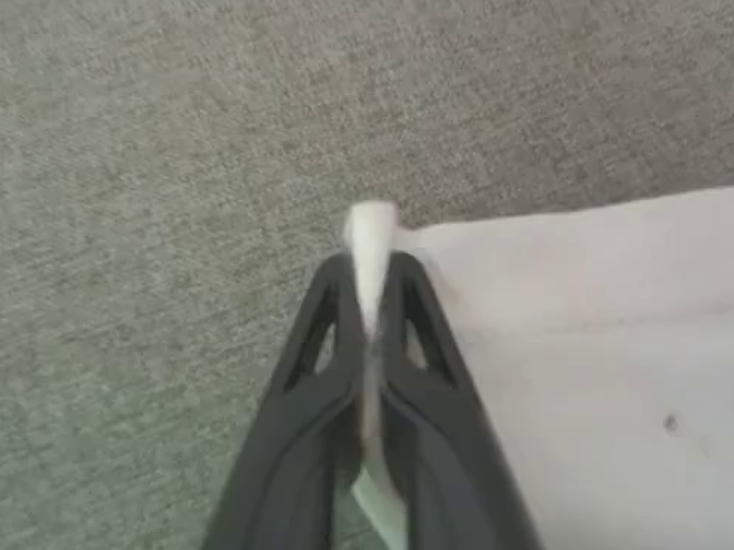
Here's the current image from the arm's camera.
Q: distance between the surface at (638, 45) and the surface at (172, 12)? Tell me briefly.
About 8.7 centimetres apart.
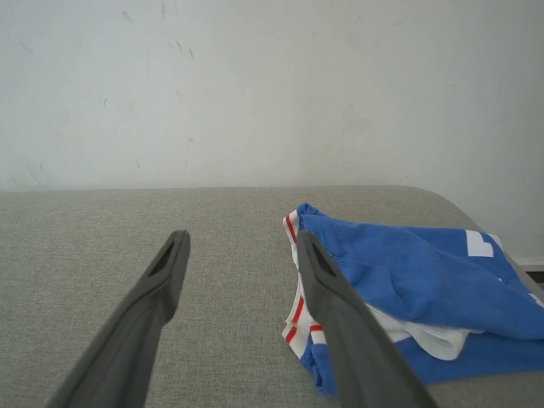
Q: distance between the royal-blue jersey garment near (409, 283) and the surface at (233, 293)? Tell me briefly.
About 15.5 centimetres apart.
